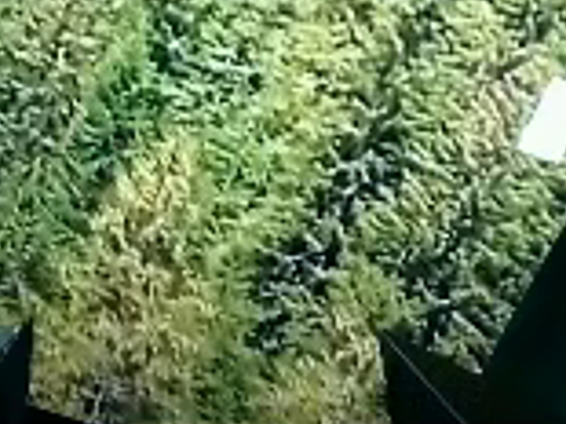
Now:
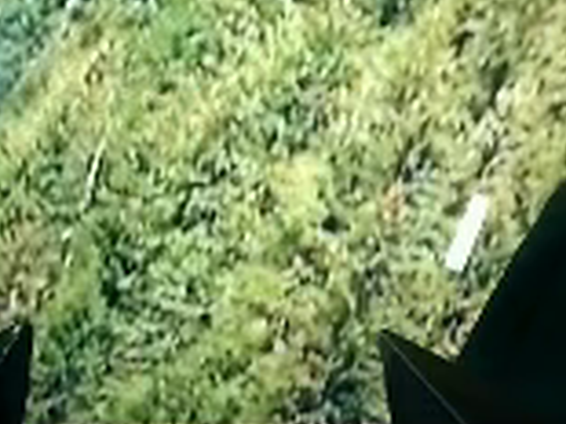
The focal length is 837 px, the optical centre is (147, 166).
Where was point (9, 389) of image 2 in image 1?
on the gripper
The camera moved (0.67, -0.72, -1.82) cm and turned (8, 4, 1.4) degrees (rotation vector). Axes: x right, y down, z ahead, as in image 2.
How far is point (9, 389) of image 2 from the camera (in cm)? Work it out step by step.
Same point in image 1: it moves with the camera, so can't triangulate
Estimated depth ≈ 17.9 cm
